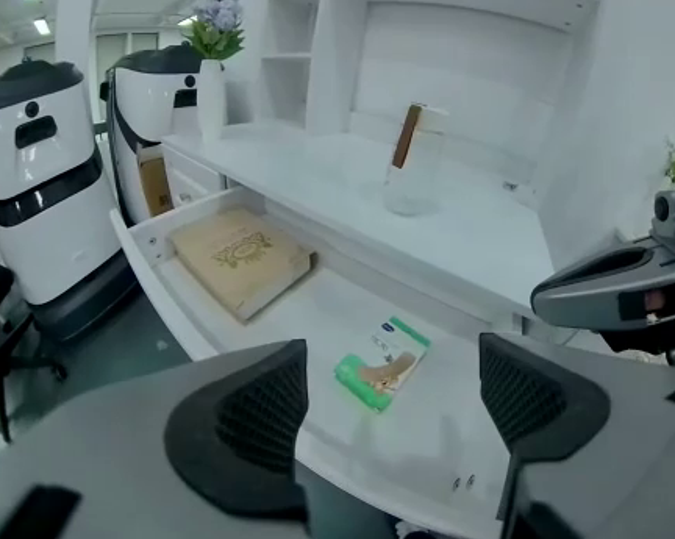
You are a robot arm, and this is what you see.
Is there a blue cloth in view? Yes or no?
no
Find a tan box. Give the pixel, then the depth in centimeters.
column 236, row 253, 37 cm
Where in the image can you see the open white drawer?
column 182, row 299
